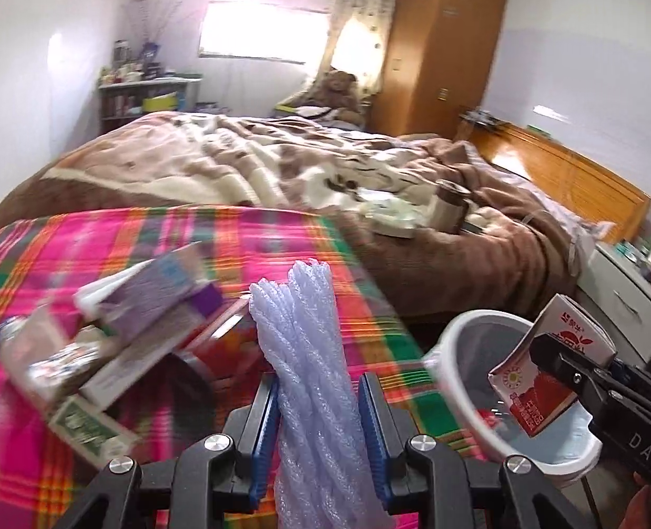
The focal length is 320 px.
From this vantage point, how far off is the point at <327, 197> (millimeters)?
761 millimeters
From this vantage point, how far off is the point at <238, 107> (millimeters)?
2367 millimeters
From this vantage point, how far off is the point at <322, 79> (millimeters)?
2266 millimeters
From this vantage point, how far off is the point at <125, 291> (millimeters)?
188 millimeters
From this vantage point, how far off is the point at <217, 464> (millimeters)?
66 millimeters
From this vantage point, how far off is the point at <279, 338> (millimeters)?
114 millimeters
